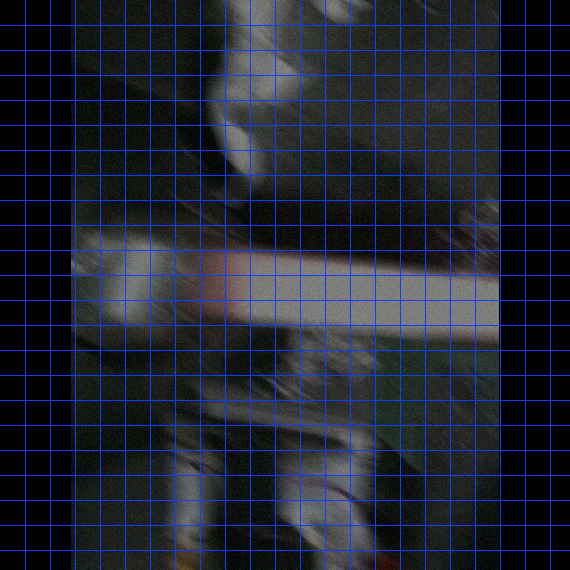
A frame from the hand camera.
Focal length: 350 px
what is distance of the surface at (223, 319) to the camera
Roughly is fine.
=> 13 centimeters.
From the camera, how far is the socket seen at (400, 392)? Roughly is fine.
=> 16 centimeters.
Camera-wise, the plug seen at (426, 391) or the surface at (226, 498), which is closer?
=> The plug seen at (426, 391).
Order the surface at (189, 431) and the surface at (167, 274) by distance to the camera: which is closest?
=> The surface at (167, 274).
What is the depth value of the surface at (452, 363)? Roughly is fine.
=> 14 centimeters.
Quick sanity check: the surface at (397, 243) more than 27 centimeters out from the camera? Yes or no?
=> No.
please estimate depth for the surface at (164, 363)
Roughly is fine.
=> 7 centimeters.
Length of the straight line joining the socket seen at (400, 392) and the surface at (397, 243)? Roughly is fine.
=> 7 centimeters.
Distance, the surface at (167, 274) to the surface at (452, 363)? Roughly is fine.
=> 14 centimeters.
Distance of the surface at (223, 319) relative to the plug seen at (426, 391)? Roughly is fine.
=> 9 centimeters.
